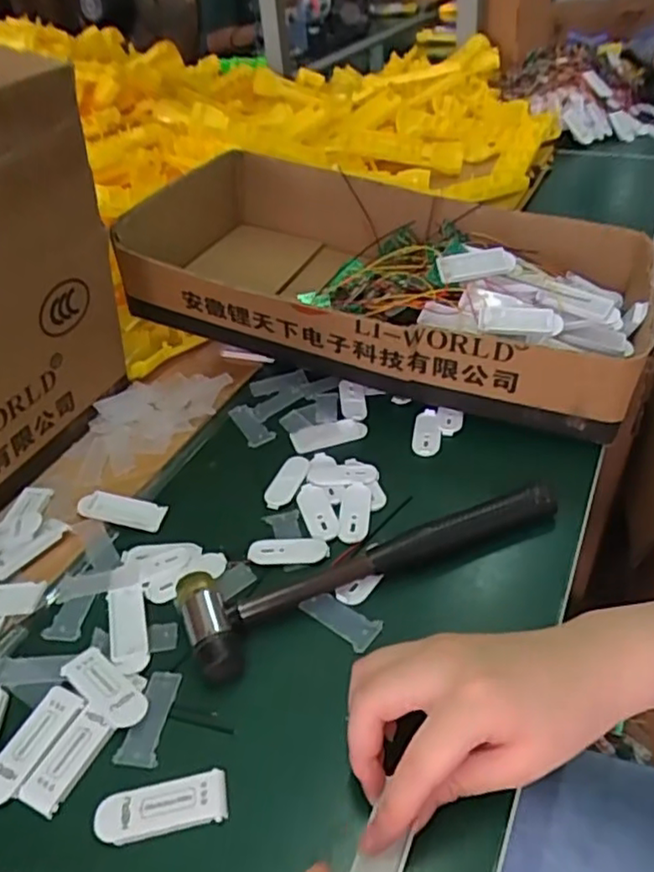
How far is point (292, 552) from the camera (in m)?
0.399
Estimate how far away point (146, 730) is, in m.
0.322
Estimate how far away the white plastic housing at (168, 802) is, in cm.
29.0
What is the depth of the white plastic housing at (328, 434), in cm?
48.5
